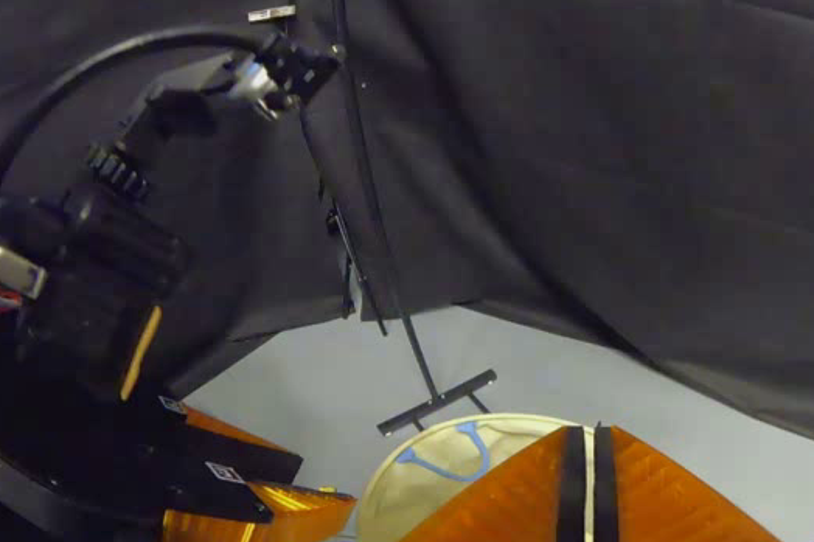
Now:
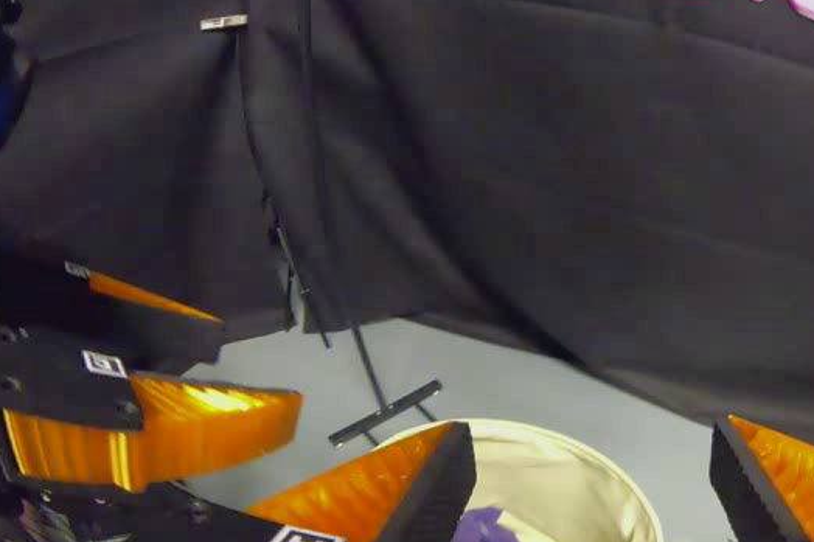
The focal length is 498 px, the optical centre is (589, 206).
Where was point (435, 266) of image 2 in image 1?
[494, 253]
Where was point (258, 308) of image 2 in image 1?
[317, 295]
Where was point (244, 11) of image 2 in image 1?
[292, 2]
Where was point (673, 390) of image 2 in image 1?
[734, 385]
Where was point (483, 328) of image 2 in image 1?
[543, 317]
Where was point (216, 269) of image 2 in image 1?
[274, 257]
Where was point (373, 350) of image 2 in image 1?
[426, 339]
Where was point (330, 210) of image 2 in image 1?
[385, 197]
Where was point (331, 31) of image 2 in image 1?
[378, 18]
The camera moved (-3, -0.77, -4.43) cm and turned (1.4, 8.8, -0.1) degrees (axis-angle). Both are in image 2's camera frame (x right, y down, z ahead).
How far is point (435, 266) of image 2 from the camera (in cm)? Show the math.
In image 1: (494, 253)
Lens distortion: too large to triangulate
Depth by eye ≈ 116.4 cm
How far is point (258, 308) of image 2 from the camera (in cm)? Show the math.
In image 1: (317, 295)
Lens distortion: too large to triangulate
Depth by eye ≈ 118.2 cm
